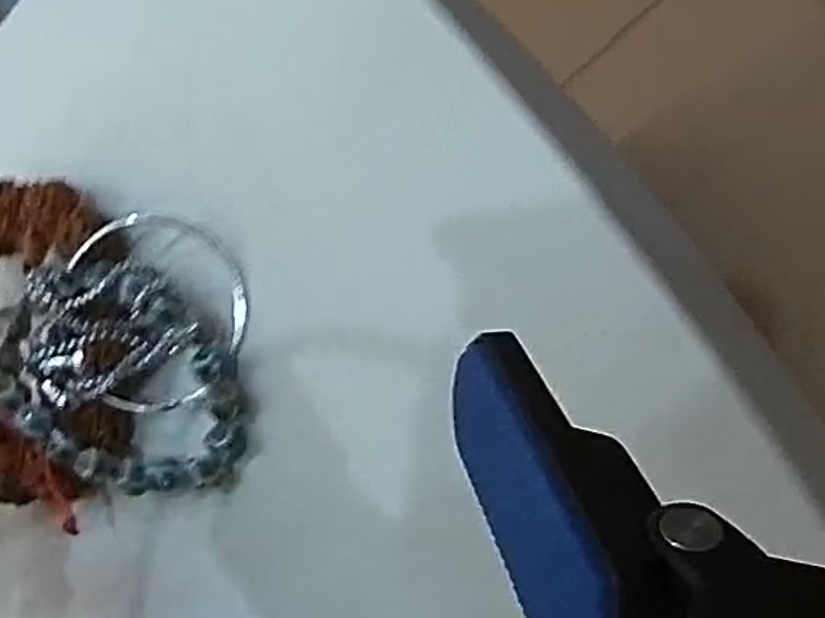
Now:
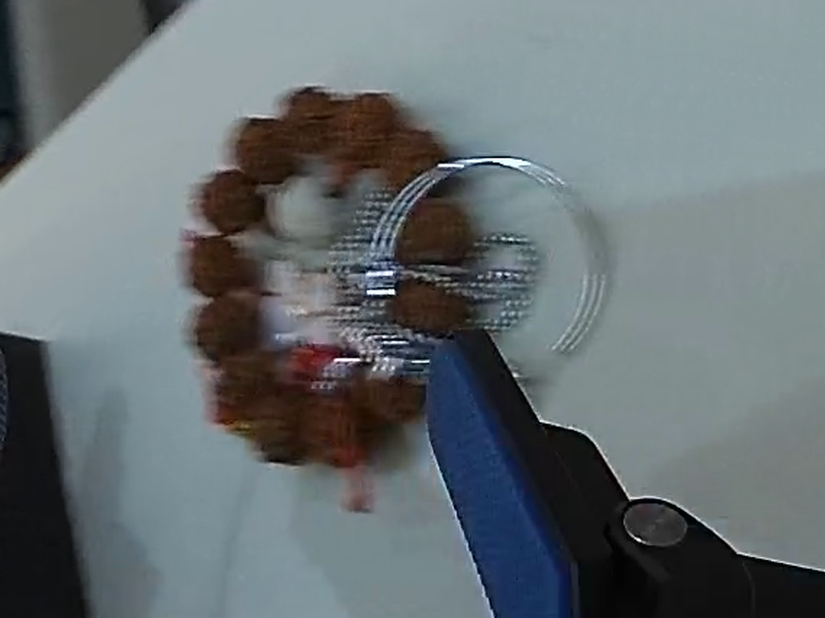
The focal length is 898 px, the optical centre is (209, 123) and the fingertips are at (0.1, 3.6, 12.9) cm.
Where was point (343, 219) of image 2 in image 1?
[32, 290]
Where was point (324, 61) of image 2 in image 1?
[31, 151]
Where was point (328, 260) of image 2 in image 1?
[25, 327]
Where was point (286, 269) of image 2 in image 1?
[1, 337]
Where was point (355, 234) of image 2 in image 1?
[39, 303]
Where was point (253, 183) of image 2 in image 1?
out of view
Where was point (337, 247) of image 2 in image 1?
[29, 315]
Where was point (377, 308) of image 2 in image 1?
[58, 365]
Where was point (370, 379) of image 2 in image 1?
[58, 427]
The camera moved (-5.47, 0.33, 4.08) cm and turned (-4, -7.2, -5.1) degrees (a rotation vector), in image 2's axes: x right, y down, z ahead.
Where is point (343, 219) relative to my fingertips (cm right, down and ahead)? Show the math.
In image 1: (32, 290)
Lens distortion: small
Corrected for the turn = (32, 290) rotated by (4, 7.2, 5.1) degrees = (137, 213)
Parallax in x = 137 - 343 = -206 px
Pixels from centre = 137 - 209 = -72 px
Depth = (focal length * move right - pixels from centre * move ahead) / parallax = (898 * (-5.47) - (-72) * 4.08) / (-206) = (-4912.06 - (-293.76)) / (-206) = -4618.3 / (-206) = 22.4 cm
Right of the camera = (x - centre x) * depth / focal length = (343 - 209) * 22.4 / 898 = 3.3 cm
Down from the camera = (y - centre y) * depth / focal length = (219 - 123) * 22.4 / 898 = 2.4 cm
From the fingertips = (right, down, depth) - fingertips = (3.3, 2.4, 22.4) - (0.1, 3.6, 12.9) = (3.2, -1.2, 9.5) cm
Is that point where the fingertips would close? no
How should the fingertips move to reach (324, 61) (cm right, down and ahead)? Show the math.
In image 1: (31, 151)
Lens distortion: small
Corrected for the turn = (31, 151) rotated by (4, 7.2, 5.1) degrees = (147, 78)
Parallax in x = 147 - 324 = -177 px
Pixels from centre = 147 - 209 = -62 px
Depth = (focal length * move right - pixels from centre * move ahead) / parallax = (898 * (-5.47) - (-62) * 4.08) / (-177) = (-4912.06 - (-252.96)) / (-177) = -4659.1 / (-177) = 26.3 cm
Right of the camera = (x - centre x) * depth / focal length = (324 - 209) * 26.3 / 898 = 3.4 cm
Down from the camera = (y - centre y) * depth / focal length = (61 - 123) * 26.3 / 898 = -1.8 cm
From the fingertips = (right, down, depth) - fingertips = (3.4, -1.8, 26.3) - (0.1, 3.6, 12.9) = (3.3, -5.4, 13.4) cm
Is that point where the fingertips would close? no
